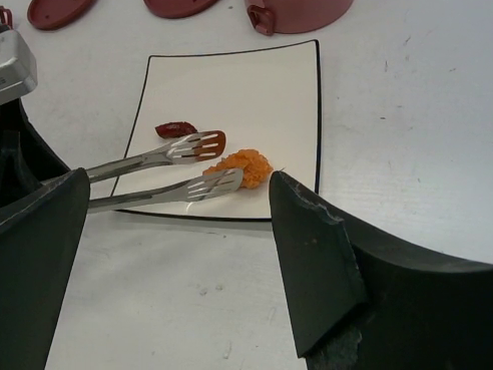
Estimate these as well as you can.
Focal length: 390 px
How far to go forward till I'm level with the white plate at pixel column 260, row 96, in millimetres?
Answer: 236 mm in the pointing direction.
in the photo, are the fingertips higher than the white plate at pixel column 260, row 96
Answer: No.
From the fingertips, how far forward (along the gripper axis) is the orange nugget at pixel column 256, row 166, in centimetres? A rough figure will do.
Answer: About 13 cm along the axis.
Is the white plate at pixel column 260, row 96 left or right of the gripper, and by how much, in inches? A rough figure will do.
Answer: 3 in right to line up with the white plate at pixel column 260, row 96.
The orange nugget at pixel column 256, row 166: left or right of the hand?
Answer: I'd say right.
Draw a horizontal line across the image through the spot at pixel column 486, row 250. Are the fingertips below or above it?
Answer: In the image, the fingertips are above the spot at pixel column 486, row 250.
